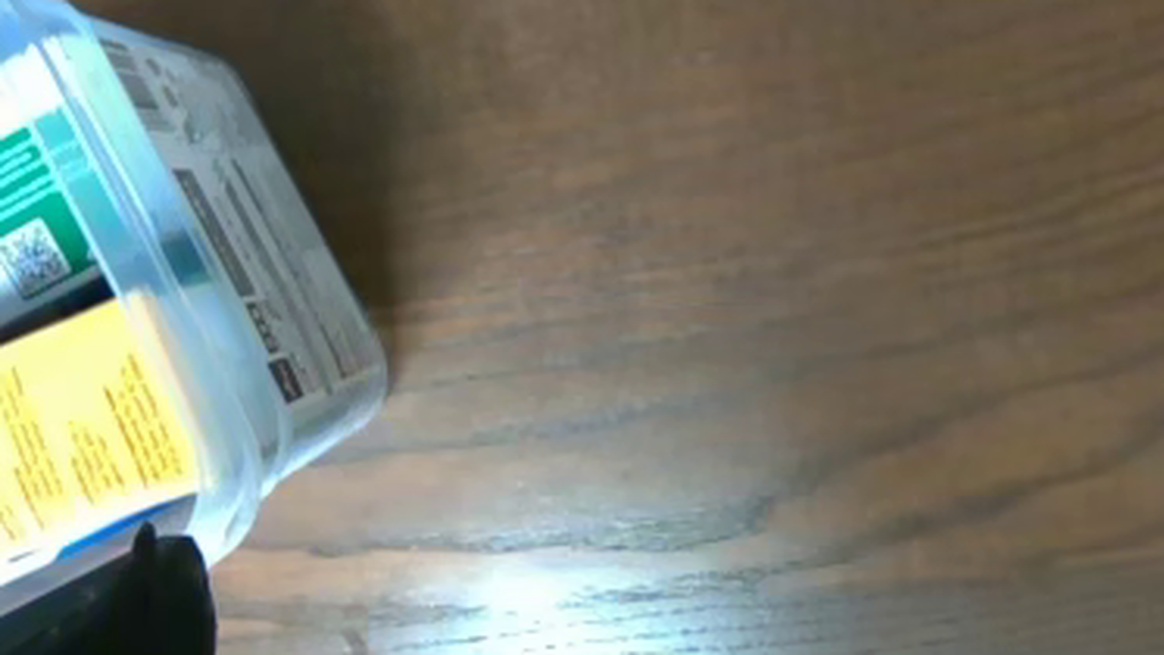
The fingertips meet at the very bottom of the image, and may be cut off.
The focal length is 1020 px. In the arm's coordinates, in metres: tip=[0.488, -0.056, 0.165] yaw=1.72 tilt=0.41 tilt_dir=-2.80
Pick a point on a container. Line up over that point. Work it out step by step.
Container: pixel (1, 163)
Going straight down, the gripper lands at: (766, 373)
Error right in the picture: about -0.143 m
Error up in the picture: about 0.049 m
Picture right, in the arm's axes = (cos(yaw), sin(yaw)) = (cos(1.72), sin(1.72)) = (-0.149, 0.989)
Picture up, in the arm's axes = (-sin(yaw), cos(yaw)) = (-0.989, -0.149)
Move = error right * picture right + error up * picture up = -0.143 * (-0.149, 0.989) + 0.049 * (-0.989, -0.149) = (-0.027, -0.149) m
Goal = tip + move = (0.488, -0.056) + (-0.027, -0.149) = (0.461, -0.205) m
Length of the move = sqrt((-0.027)^2 + (-0.149)^2) = 0.151 m
Lined up before the move (within 0.02 m)? 0.151 >= 0.02, so no
